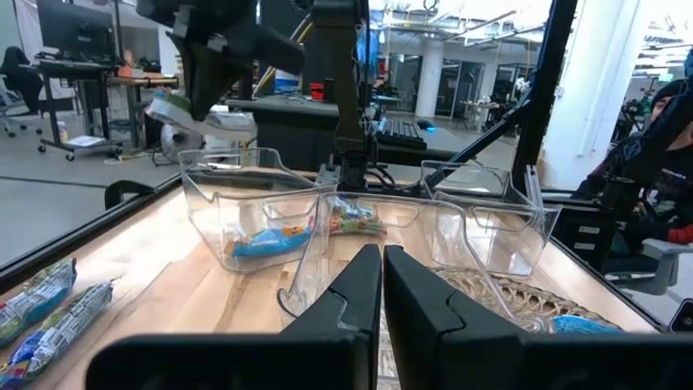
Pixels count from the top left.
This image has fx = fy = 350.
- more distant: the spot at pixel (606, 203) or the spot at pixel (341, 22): The spot at pixel (606, 203)
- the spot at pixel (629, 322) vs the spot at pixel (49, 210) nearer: The spot at pixel (629, 322)
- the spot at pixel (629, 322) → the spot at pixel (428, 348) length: 52 centimetres
